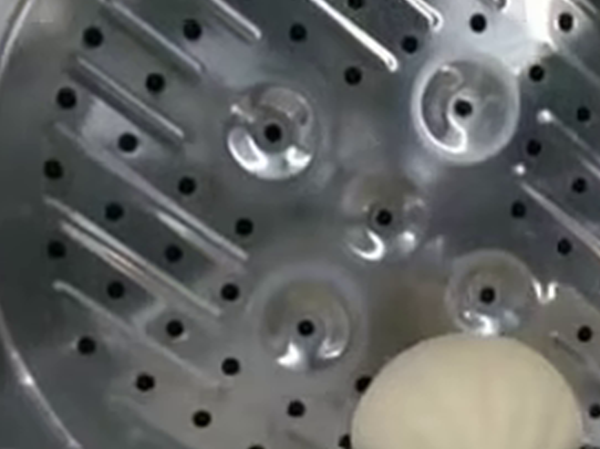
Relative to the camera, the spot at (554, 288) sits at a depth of 11 inches.
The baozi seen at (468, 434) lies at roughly 8 inches from the camera.
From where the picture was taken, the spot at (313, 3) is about 11 inches away.
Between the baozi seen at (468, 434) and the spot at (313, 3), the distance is 6 inches.
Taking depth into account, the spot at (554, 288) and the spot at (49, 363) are 8 inches apart.
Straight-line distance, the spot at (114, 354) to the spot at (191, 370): 1 inch.
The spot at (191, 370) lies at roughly 11 inches from the camera.
